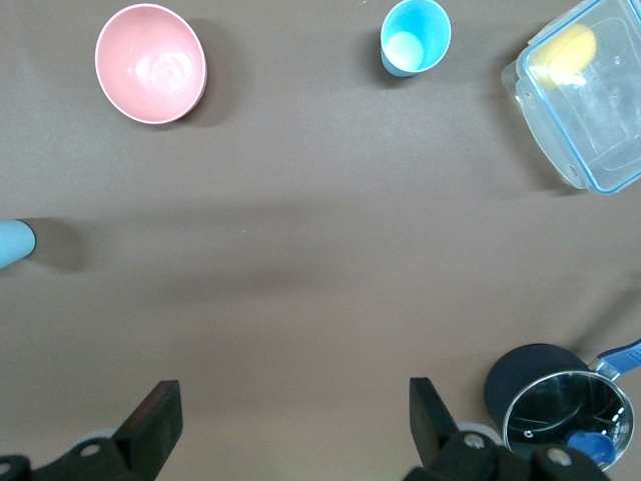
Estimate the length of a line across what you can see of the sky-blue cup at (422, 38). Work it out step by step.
Physical size ≈ 8.2 cm
Endpoints: (381, 38), (450, 38)
Apparent size = 450 − 381 = 69 px
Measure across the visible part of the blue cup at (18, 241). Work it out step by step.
Physical size ≈ 5.5 cm
Endpoints: (18, 220), (18, 260)
Apparent size = 260 − 220 = 40 px
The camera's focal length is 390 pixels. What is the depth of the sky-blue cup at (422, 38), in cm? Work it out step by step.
Depth = focal length × physical size / apparent size = 390 × 8.2 / 69 = 46.3 cm
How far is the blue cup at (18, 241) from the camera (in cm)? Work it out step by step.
Depth = focal length × physical size / apparent size = 390 × 5.5 / 40 = 53.6 cm
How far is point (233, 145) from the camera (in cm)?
53.3
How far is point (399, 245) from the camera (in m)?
0.56
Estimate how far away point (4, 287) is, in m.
0.59
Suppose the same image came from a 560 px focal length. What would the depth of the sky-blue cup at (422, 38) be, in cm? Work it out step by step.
Depth = focal length × physical size / apparent size = 560 × 8.2 / 69 = 66.6 cm
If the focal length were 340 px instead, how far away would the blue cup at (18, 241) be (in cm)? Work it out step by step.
Depth = focal length × physical size / apparent size = 340 × 5.5 / 40 = 46.8 cm
